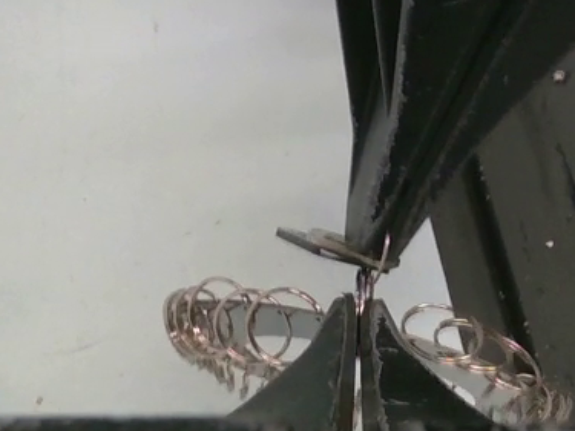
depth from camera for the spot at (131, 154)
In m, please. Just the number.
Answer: 0.415
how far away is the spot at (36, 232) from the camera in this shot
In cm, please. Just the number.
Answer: 39.8
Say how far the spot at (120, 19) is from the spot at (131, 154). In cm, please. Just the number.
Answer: 11.3
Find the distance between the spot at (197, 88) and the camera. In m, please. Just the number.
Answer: 0.432
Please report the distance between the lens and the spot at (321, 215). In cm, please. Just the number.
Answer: 39.0
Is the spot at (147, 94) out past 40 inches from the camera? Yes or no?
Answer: No.
